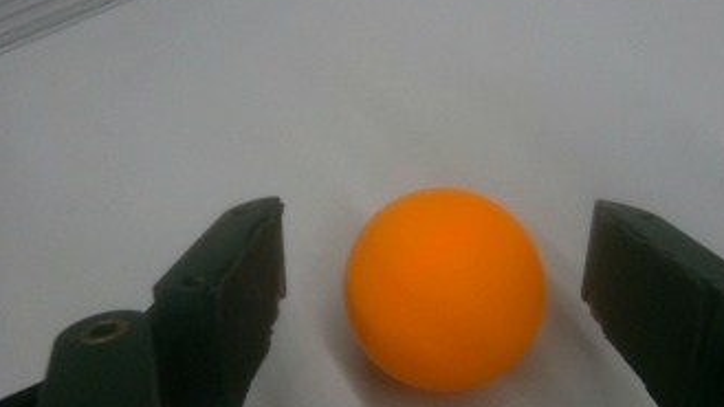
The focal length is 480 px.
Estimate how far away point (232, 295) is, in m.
0.069
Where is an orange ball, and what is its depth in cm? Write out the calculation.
Location: (443, 291)
Edges: (444, 188), (444, 392)
Span in pixels = 392 - 188 = 204 px
Real span ≈ 4.0 cm
Depth = focal length × real span / span in pixels = 480 × 4.0 / 204 = 9.4 cm
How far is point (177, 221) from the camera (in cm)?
13.6
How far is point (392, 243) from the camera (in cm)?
9.3
